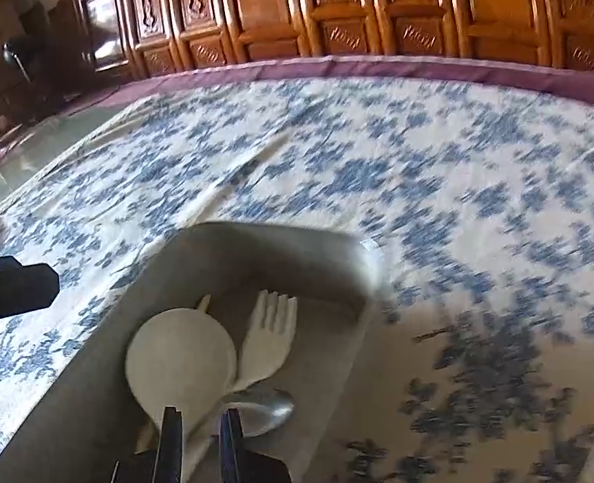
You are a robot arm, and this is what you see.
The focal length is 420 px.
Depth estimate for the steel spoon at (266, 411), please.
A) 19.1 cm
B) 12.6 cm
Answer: A) 19.1 cm
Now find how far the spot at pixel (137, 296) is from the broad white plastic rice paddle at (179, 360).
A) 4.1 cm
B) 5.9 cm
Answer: A) 4.1 cm
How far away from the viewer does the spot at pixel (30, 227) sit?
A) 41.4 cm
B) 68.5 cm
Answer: A) 41.4 cm
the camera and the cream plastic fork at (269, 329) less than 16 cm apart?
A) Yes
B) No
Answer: B) No
